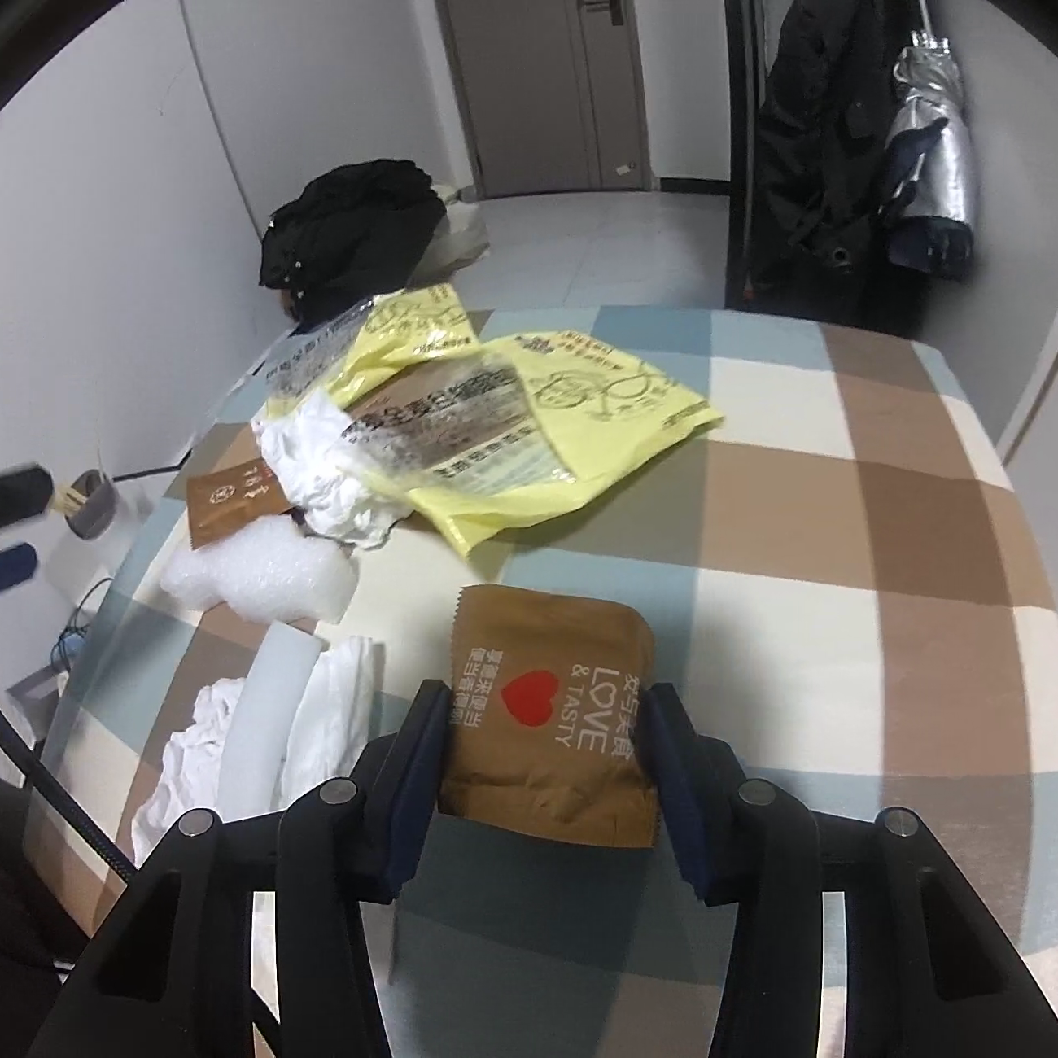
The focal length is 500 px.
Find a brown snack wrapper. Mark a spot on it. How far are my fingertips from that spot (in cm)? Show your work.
Where the fingertips would meet: at (555, 702), depth ≈ 12.9 cm
Brown snack wrapper: at (548, 674), depth ≈ 11.2 cm
Ahead = object depth − fingertip depth = 11.2 − 12.9 = -1.7 cm
Right of the fingertips ≈ -0.2 cm
Down from the fingertips ≈ -1.1 cm
Distance = √(ahead² + right² + down²) = √((-1.7)² + (-0.2)² + (-1.1)²) = 2.0 cm
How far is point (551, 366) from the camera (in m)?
0.201
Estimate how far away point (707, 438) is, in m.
0.189
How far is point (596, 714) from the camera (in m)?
0.107
